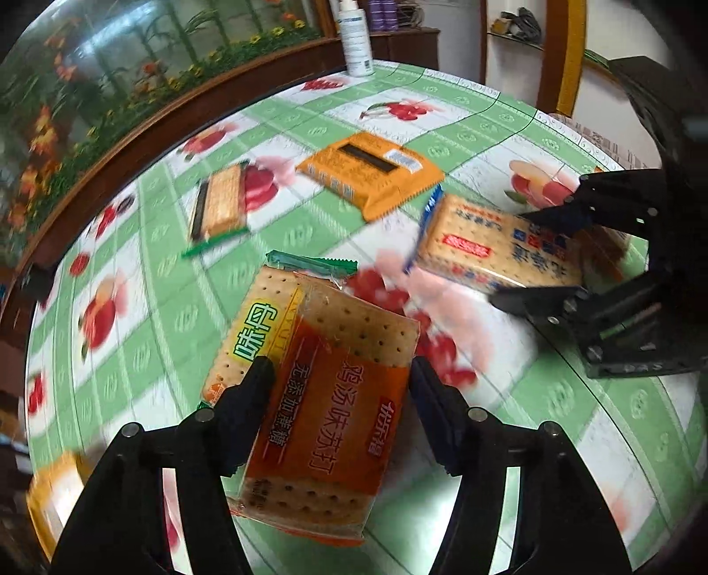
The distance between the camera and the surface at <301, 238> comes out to 18.7 centimetres.
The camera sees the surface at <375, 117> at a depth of 26.6 centimetres.
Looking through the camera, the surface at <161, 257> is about 21.1 centimetres away.
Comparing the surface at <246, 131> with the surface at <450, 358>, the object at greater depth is the surface at <246, 131>.
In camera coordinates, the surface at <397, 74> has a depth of 34.5 centimetres.
